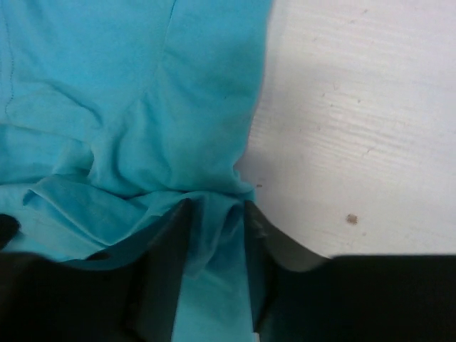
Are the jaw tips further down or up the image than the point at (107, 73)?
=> down
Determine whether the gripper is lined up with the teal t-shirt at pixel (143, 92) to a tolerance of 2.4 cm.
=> no
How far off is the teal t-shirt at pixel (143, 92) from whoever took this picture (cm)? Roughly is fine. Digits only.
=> 15
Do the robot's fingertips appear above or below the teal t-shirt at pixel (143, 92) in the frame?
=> below
